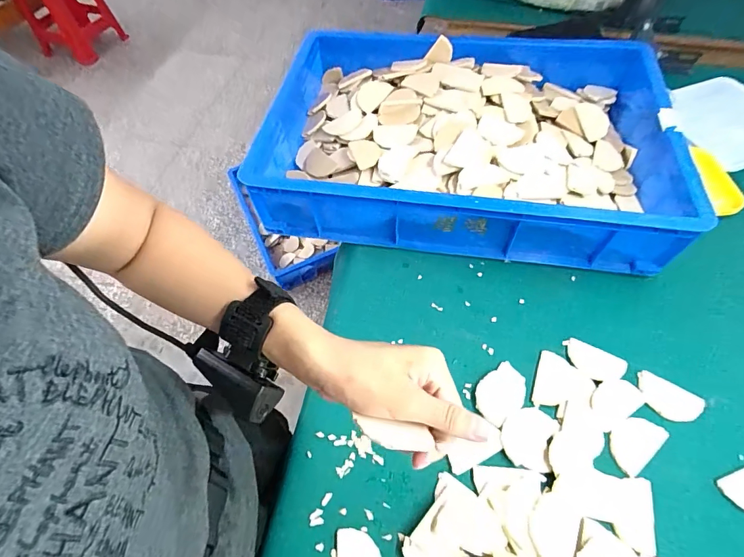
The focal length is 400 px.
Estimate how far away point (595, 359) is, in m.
0.505
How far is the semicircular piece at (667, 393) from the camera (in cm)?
48.1
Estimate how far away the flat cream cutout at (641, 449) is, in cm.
45.7
